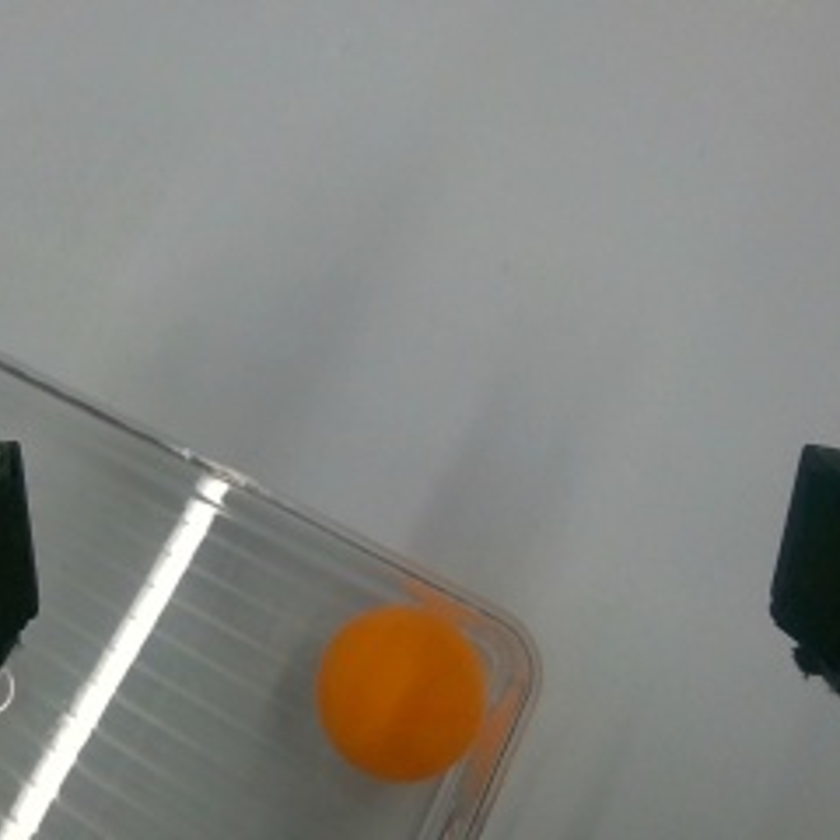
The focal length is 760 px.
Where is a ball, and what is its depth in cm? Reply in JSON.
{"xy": [400, 691], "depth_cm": 17.0}
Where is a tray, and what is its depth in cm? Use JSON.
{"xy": [120, 526], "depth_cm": 23.5}
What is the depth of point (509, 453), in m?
0.23
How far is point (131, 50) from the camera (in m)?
0.29
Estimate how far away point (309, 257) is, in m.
0.26
